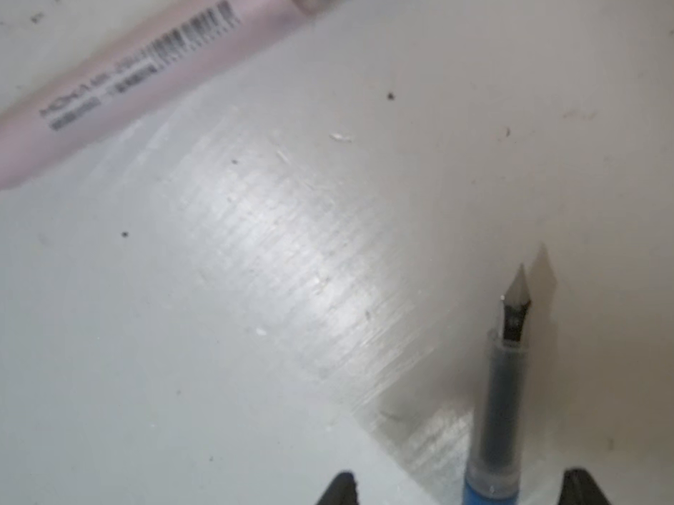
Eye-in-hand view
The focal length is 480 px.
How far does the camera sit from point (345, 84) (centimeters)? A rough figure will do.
9
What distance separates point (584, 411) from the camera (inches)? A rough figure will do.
4
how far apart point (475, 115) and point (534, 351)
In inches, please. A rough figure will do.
2
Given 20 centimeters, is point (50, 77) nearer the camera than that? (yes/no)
yes
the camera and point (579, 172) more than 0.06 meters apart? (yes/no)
yes
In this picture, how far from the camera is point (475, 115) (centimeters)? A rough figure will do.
9
